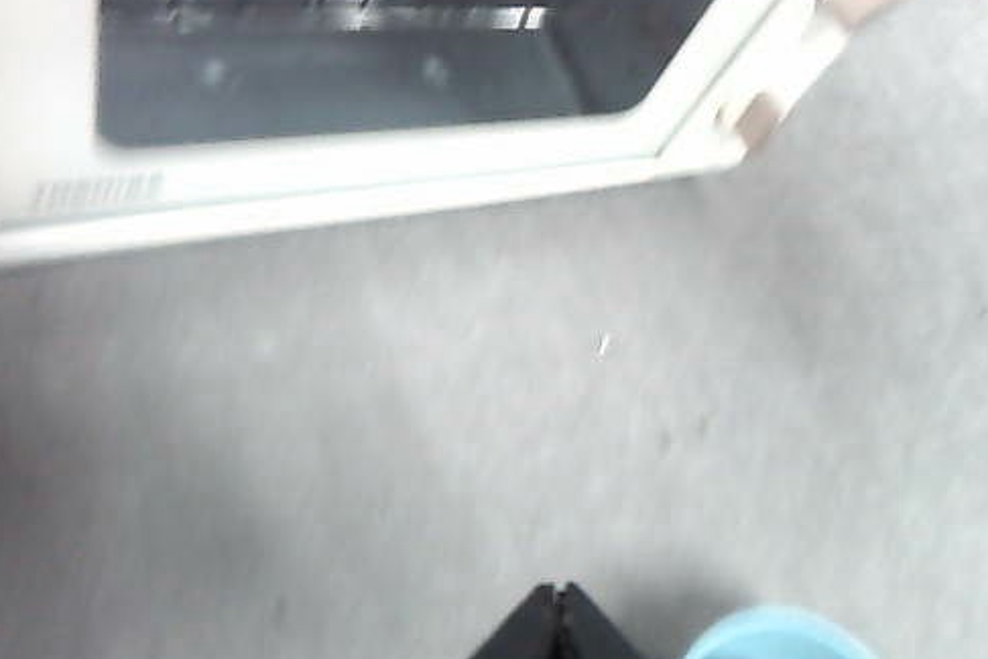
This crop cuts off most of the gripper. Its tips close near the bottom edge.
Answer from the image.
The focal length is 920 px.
Right now, the blue bowl located at (781, 645) is 265 millimeters from the gripper tips.
